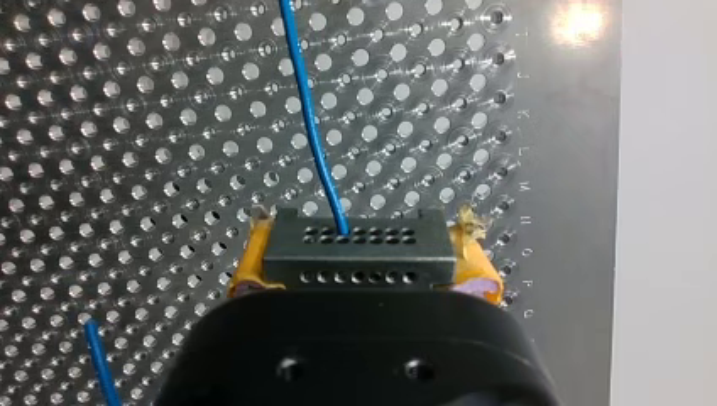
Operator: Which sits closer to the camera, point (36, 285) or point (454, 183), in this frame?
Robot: Point (454, 183).
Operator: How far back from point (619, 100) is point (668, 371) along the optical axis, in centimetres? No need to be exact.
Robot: 6 cm.
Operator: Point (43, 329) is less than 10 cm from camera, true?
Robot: No.
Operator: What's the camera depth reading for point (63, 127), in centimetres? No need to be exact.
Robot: 29 cm.
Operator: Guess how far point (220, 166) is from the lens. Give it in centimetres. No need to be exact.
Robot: 30 cm.
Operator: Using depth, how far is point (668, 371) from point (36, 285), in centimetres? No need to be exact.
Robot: 41 cm.
